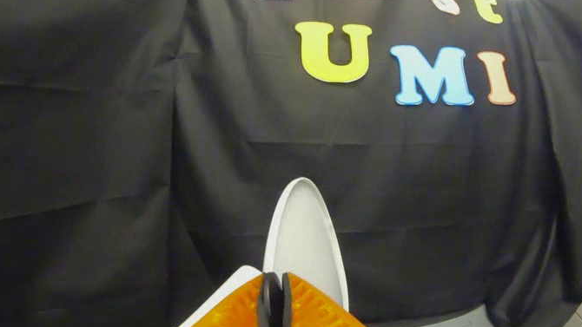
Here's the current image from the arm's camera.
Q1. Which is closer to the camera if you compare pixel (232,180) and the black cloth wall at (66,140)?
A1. the black cloth wall at (66,140)

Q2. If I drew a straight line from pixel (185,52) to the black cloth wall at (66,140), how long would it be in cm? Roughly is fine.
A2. approx. 59 cm

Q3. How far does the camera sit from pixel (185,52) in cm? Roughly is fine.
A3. approx. 94 cm

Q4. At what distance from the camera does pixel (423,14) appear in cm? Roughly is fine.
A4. approx. 102 cm

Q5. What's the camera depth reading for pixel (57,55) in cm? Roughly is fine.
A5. approx. 48 cm

